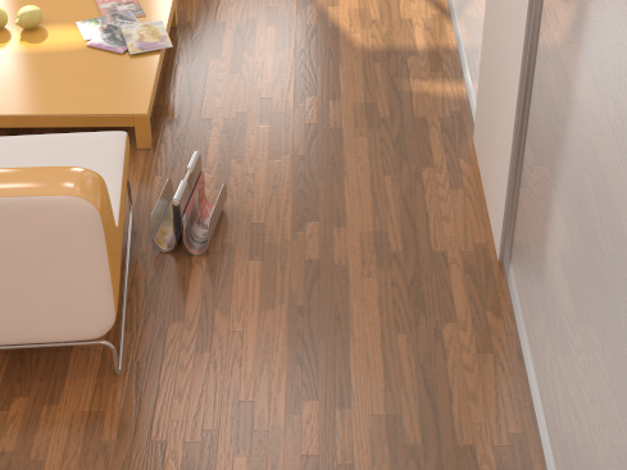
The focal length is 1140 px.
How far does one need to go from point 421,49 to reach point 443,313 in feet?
5.30

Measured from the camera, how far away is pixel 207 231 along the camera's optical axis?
12.1ft

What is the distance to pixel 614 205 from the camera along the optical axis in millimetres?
2253

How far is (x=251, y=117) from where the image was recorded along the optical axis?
4256mm

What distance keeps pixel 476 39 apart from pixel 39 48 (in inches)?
66.3

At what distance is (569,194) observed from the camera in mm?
2647

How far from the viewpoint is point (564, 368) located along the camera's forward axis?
8.93 feet

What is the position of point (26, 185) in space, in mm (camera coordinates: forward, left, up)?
(2763, 708, 123)

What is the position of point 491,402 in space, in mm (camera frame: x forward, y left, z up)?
(3100, -475, -449)

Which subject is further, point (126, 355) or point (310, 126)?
point (310, 126)

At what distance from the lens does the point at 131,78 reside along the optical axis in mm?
4191

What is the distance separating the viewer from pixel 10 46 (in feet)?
14.4

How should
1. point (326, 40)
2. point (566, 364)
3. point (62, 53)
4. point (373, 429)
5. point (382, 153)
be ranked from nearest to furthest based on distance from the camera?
point (566, 364) < point (373, 429) < point (382, 153) < point (62, 53) < point (326, 40)

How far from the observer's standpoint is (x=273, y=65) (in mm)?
4563

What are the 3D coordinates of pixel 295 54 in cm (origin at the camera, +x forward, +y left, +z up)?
(464, 7, 74)

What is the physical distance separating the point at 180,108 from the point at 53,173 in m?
1.55

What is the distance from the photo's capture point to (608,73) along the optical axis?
2290 mm

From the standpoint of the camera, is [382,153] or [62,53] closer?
[382,153]

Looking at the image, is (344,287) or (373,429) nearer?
(373,429)

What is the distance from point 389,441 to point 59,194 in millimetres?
1062

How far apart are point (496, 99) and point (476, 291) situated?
61cm

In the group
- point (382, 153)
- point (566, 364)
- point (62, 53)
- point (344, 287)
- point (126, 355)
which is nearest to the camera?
point (566, 364)

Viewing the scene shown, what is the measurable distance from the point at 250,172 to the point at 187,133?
0.35 meters
